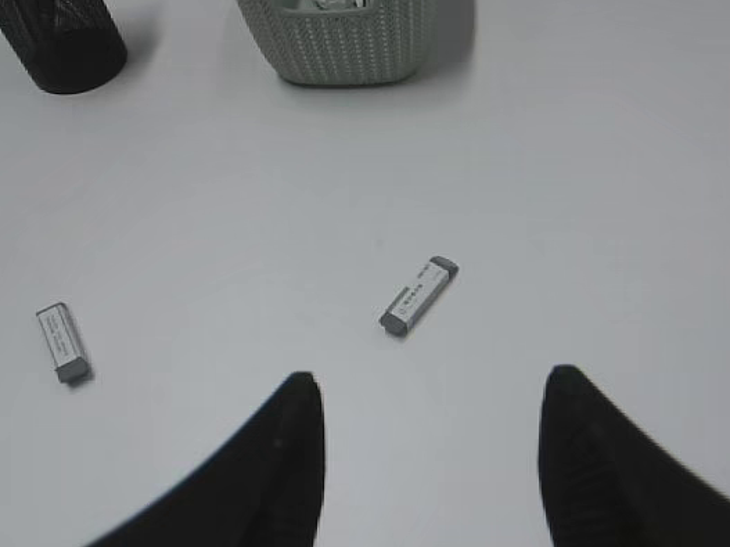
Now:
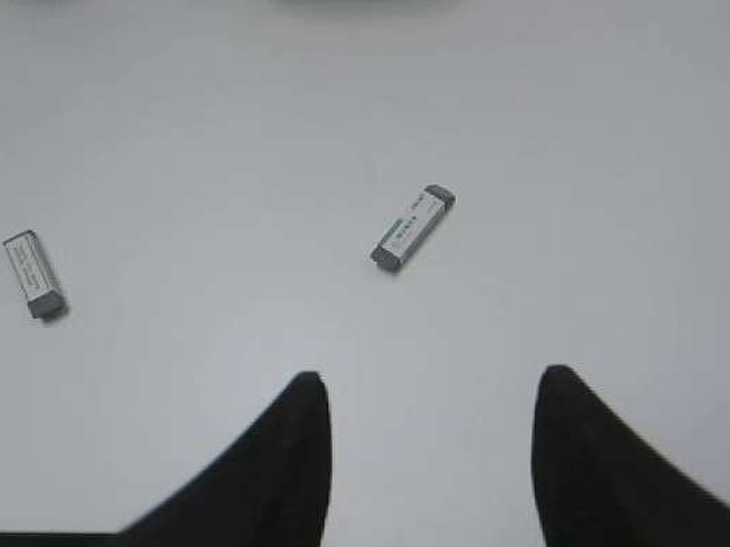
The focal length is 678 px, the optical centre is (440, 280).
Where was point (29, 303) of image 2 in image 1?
[57, 369]
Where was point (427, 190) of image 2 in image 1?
[432, 260]
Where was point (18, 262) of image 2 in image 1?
[49, 331]
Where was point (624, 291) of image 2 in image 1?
[619, 353]
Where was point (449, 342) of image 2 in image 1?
[453, 402]
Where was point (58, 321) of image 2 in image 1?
[83, 386]
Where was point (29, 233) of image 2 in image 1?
[61, 305]
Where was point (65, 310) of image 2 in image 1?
[90, 376]
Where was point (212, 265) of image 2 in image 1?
[230, 332]
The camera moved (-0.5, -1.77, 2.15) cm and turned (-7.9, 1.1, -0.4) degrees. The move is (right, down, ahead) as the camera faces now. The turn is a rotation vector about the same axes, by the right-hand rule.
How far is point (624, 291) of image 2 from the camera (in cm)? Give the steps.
In image 1: (619, 353)
Lens distortion: small
With the camera's turn undone = (619, 353) rotated by (7.9, -1.1, 0.4) degrees = (604, 260)
Disparity in y = 260 - 291 = -31 px
Pixels from centre = 260 - 280 = -20 px
Depth = (focal length * move down - pixels from centre * move ahead) / disparity = (678 * (-1.77) - (-20) * 2.15) / (-31) = (-1200.06 - (-43)) / (-31) = -1157.06 / (-31) = 37.3 cm
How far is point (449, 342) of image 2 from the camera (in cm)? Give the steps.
In image 1: (453, 402)
Lens distortion: small
With the camera's turn undone = (453, 402) rotated by (7.9, -1.1, 0.4) degrees = (439, 307)
Disparity in y = 307 - 342 = -35 px
Pixels from centre = 307 - 280 = 27 px
Depth = (focal length * move down - pixels from centre * move ahead) / disparity = (678 * (-1.77) - 27 * 2.15) / (-35) = (-1200.06 - 58.05) / (-35) = -1258.11 / (-35) = 35.9 cm
